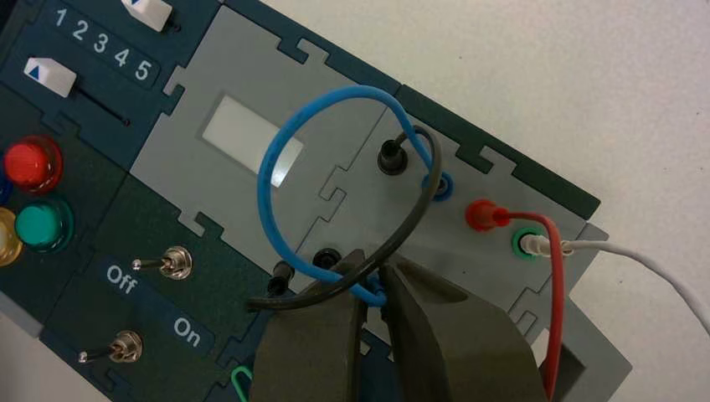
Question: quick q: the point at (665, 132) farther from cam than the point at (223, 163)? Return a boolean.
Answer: True

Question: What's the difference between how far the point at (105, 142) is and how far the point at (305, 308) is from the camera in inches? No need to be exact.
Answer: 4

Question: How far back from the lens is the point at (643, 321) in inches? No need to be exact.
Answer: 9

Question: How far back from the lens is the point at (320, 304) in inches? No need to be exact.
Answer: 4

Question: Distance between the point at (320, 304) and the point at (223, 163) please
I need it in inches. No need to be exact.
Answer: 4

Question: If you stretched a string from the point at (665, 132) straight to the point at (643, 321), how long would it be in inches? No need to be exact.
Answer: 5

